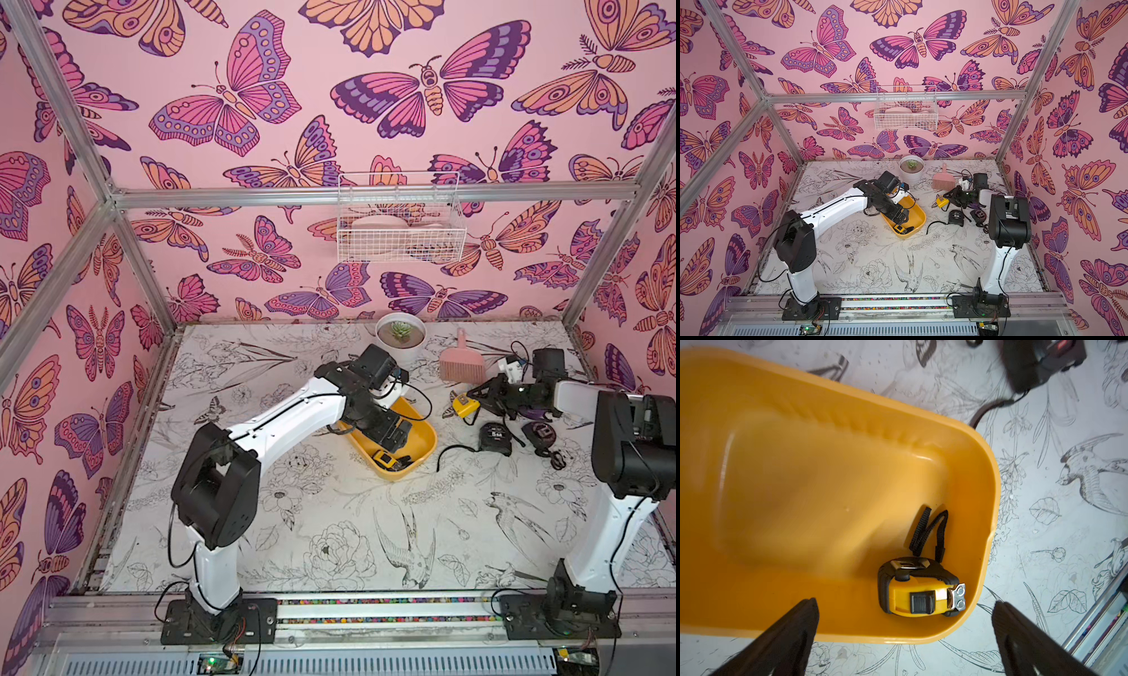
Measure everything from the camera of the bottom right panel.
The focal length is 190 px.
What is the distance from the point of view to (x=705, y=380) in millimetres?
125

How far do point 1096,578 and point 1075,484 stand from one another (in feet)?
0.424

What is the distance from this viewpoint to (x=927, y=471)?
0.662 ft

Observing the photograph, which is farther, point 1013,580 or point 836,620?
point 1013,580

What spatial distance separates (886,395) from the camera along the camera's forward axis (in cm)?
18.9

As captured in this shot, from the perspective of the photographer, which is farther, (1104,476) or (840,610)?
(1104,476)

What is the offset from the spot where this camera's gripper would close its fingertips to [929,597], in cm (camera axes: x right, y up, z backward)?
(1.7, -1.6, -5.0)

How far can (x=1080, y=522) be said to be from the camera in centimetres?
24.6

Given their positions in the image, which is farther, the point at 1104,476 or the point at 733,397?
the point at 1104,476

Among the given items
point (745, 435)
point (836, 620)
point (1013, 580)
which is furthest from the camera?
point (1013, 580)

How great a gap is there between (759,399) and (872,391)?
9.6 cm

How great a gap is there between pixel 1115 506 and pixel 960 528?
24.5 centimetres

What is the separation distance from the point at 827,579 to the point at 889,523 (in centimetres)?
8.0

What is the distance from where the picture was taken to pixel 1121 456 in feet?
0.822

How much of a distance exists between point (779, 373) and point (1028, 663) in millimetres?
193

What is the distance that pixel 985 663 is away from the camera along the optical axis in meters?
0.236

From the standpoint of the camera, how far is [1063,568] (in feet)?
0.807

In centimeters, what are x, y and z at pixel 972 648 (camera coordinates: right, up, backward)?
(8.4, -16.1, -23.1)

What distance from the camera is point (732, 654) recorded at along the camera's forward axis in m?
0.182

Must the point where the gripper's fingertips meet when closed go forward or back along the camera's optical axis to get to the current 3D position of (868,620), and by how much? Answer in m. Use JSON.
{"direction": "forward", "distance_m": 0.056}

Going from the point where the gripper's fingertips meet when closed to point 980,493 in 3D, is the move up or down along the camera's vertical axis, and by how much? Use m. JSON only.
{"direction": "up", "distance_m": 0.061}

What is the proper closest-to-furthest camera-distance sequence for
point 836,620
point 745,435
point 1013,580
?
point 836,620 → point 745,435 → point 1013,580

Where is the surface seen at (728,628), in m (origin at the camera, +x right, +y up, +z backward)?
(-0.114, -0.074, -0.126)

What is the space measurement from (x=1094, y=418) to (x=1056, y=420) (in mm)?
62

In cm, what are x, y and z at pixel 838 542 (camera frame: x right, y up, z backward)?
(-6.5, -3.2, -18.9)

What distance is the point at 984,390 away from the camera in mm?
208

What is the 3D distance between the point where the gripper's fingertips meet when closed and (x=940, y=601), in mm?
61
